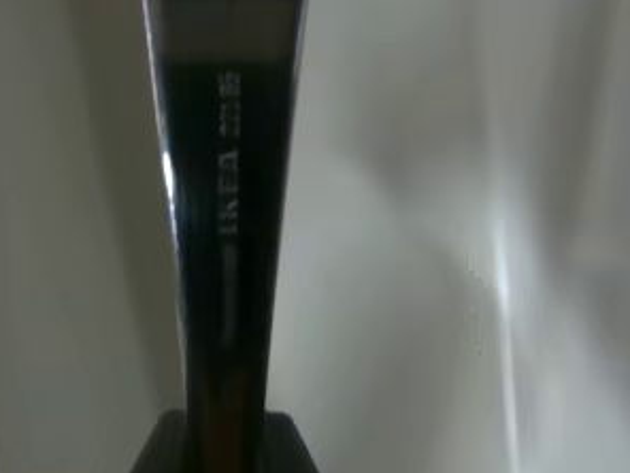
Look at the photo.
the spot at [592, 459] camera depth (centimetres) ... 15
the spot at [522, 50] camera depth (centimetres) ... 13
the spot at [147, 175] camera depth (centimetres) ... 13
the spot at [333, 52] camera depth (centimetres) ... 13
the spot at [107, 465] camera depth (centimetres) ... 15
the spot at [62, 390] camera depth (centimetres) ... 15
